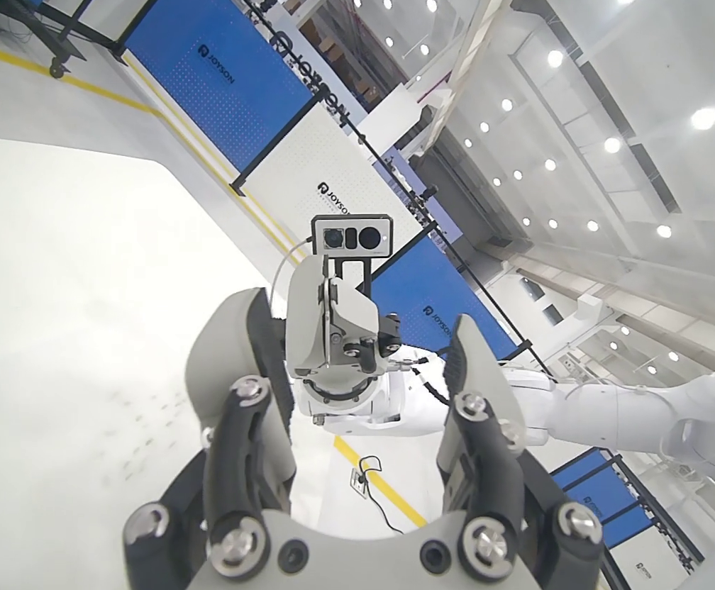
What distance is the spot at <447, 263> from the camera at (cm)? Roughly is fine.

305 cm.

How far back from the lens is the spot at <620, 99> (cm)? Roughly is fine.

468 cm.

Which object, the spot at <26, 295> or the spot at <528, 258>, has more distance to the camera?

The spot at <528, 258>.

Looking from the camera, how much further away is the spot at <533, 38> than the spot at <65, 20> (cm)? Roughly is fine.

283 cm.

